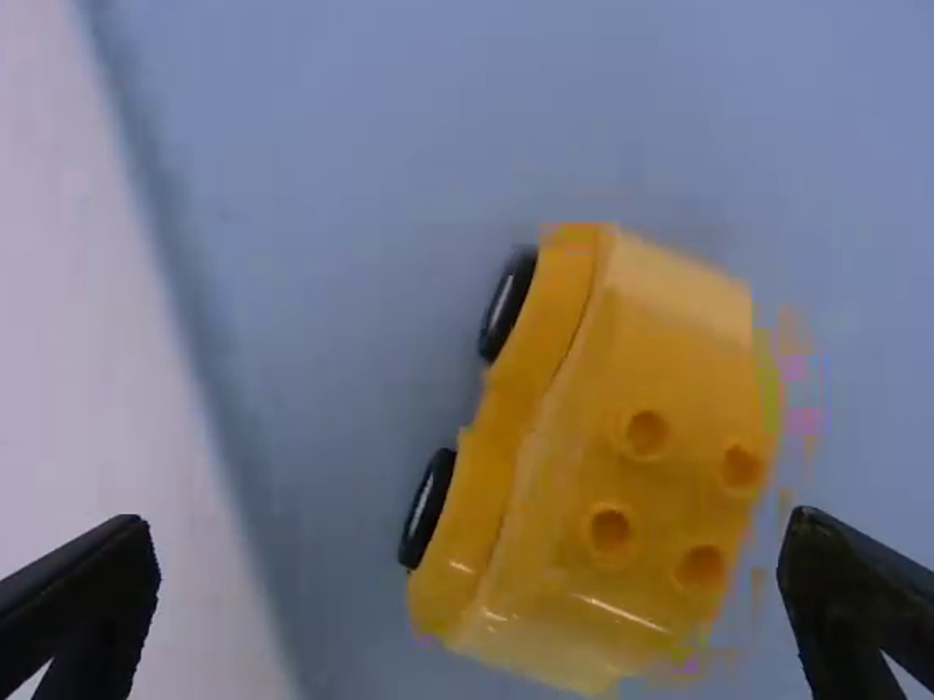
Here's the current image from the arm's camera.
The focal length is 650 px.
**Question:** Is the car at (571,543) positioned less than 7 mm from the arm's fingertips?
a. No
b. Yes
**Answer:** a

